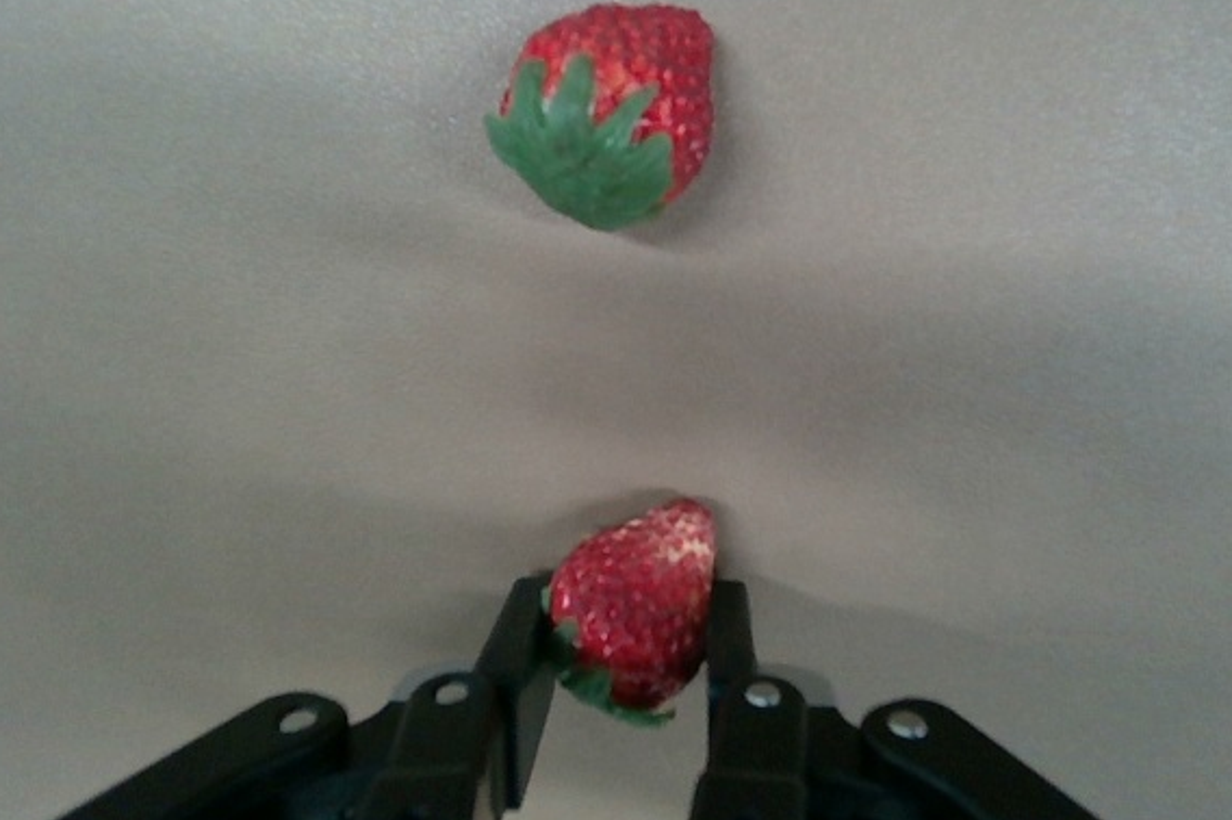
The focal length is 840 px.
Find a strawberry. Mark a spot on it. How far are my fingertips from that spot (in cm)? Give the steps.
Where the fingertips would meet: at (633, 632), depth ~ 16.4 cm
Strawberry: at (604, 122), depth ~ 11.3 cm
Forward = object depth - fingertip depth = 11.3 - 16.4 = -5.1 cm
Right of the fingertips ~ -0.1 cm
Down from the fingertips ~ -8.7 cm
Total distance = sqrt(forward**2 + right**2 + down**2) = sqrt((-5.1)**2 + (-0.1)**2 + (-8.7)**2) = 10.1 cm
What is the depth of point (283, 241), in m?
0.15
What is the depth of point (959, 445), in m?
0.15
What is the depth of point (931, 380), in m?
0.15
